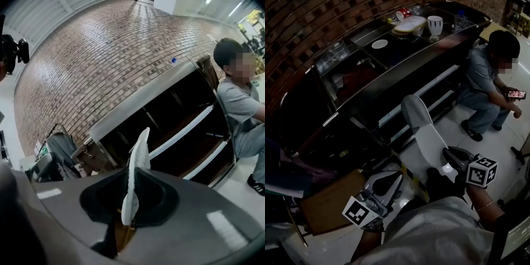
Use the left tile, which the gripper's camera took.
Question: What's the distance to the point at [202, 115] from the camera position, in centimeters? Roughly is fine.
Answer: Maybe 37 centimeters.

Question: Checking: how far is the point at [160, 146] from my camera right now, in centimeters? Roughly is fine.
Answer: The depth is 43 centimeters.

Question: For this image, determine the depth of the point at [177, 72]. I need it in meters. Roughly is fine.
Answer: It's 0.32 meters away.

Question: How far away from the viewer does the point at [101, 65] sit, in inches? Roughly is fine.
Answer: I'd estimate 31 inches.

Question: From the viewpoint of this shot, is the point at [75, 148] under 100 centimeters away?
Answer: yes

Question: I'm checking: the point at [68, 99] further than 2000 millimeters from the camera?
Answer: no

